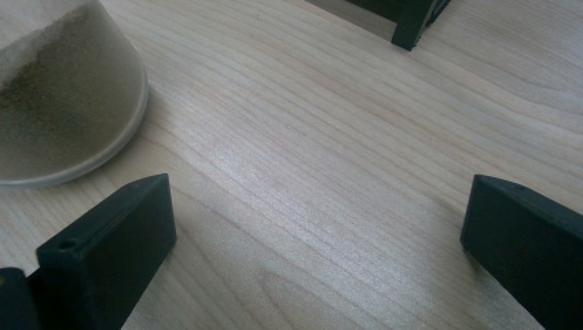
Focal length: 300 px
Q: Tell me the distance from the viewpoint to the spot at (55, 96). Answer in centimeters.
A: 11.9 centimeters from the camera.
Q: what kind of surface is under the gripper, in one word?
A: table
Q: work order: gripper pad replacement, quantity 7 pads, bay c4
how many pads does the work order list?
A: 7 pads
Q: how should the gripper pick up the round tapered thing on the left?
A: grip its sides gently, keep it level
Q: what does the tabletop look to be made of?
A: pale wood or wood-look laminate
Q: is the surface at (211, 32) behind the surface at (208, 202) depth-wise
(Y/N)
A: Y
